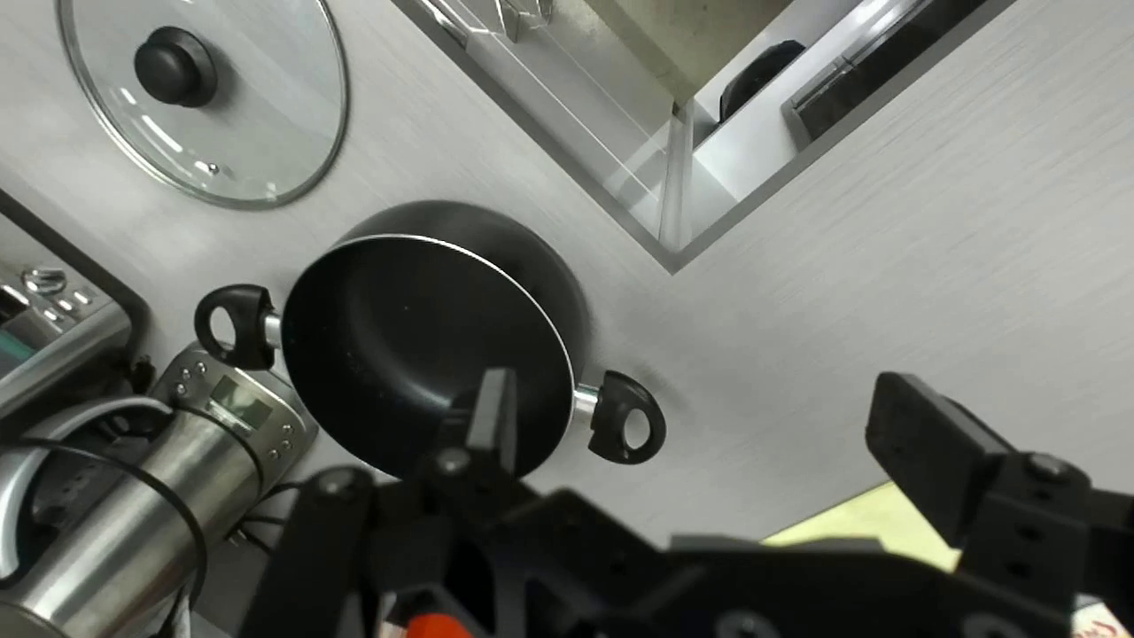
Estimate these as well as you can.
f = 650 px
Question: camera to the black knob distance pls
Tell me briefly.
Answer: That's 47.5 cm.

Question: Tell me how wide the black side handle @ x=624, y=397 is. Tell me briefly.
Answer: Maybe 5.5 cm.

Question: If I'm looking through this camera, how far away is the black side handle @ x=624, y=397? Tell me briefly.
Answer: 48.3 cm.

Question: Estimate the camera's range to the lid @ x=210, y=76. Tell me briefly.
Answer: It's 49.6 cm away.

